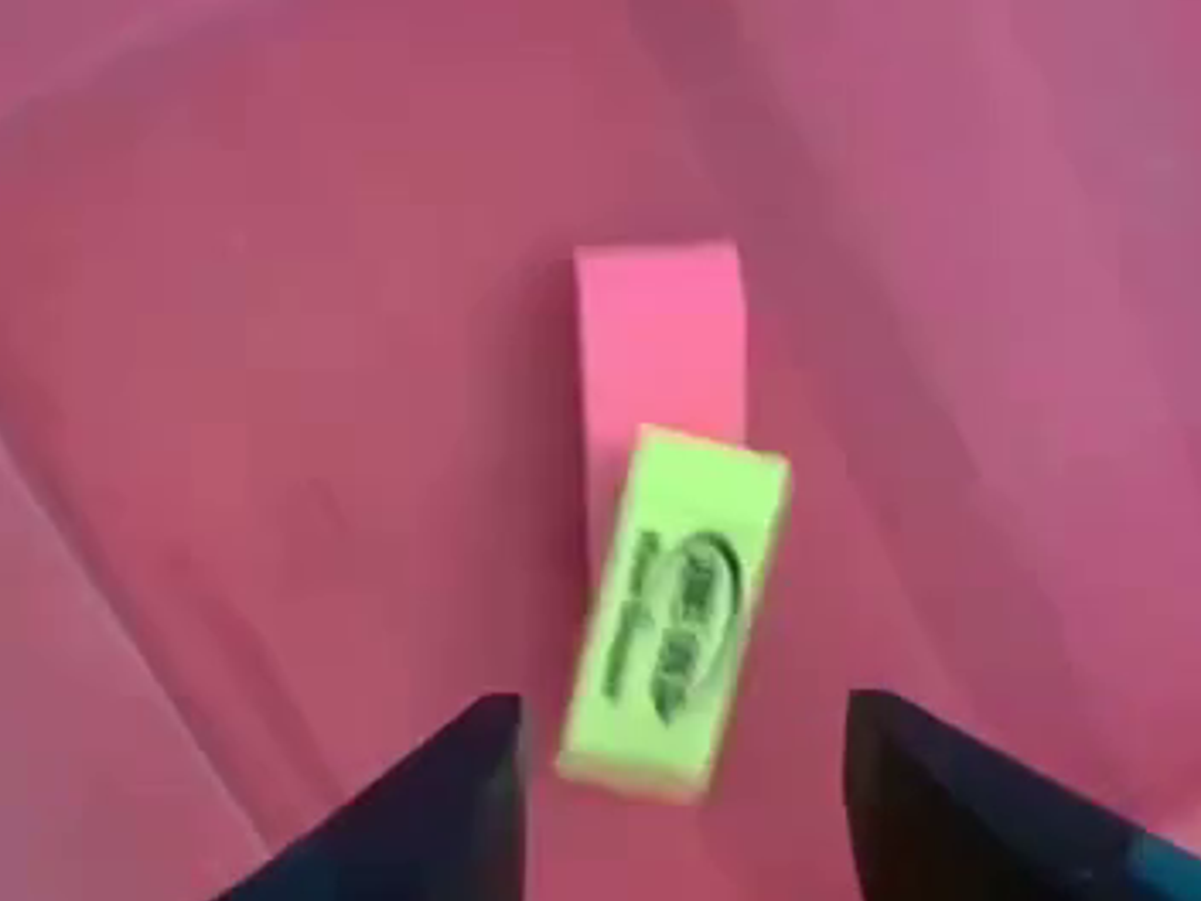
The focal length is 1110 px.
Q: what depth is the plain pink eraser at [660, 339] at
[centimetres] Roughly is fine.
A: 15 cm.
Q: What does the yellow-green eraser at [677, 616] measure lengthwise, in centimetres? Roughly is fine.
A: 5 cm.
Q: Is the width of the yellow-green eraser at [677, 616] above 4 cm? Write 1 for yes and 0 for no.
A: 0
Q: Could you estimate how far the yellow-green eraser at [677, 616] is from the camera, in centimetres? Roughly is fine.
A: 14 cm.
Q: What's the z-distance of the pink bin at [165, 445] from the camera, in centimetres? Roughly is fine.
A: 15 cm.
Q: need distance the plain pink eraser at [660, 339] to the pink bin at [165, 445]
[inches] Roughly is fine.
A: 3 in.
